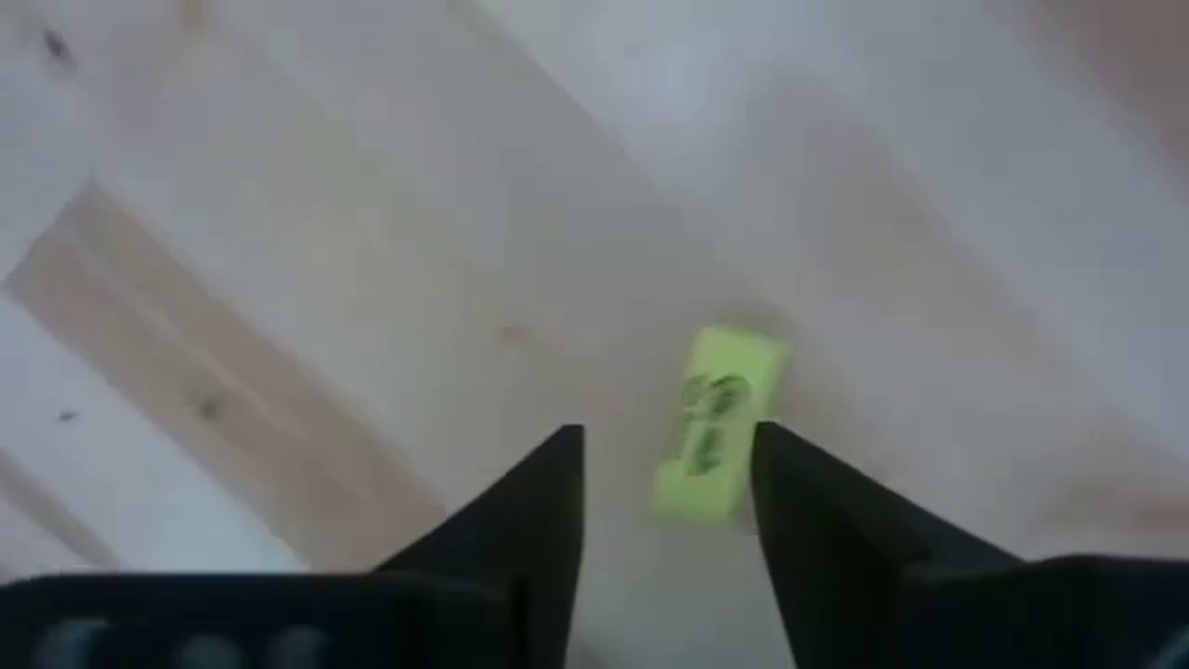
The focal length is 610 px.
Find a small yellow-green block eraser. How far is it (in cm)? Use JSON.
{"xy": [718, 426], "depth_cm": 15.9}
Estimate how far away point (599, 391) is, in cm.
15.7
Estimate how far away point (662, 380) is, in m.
0.157
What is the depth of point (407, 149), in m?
0.147
